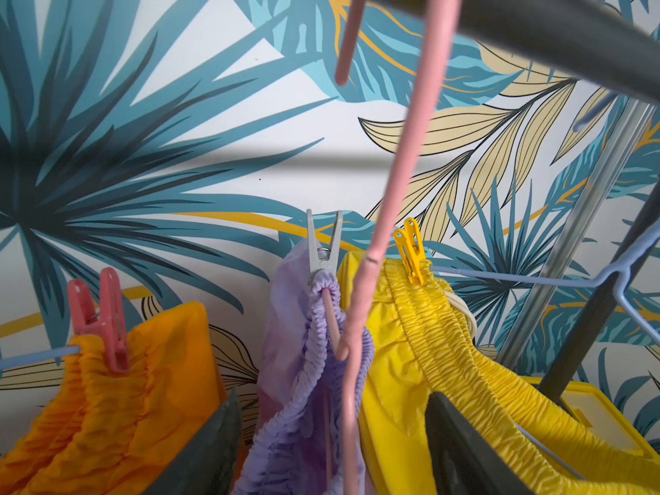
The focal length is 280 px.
Is a leftward move in the image the correct choice for getting from the yellow clothespin seen at (411, 251) to the pink clothespin seen at (99, 321)?

yes

If you stood behind the lens, would the yellow clothespin seen at (411, 251) be on your right compared to the pink clothespin seen at (99, 321)?

yes

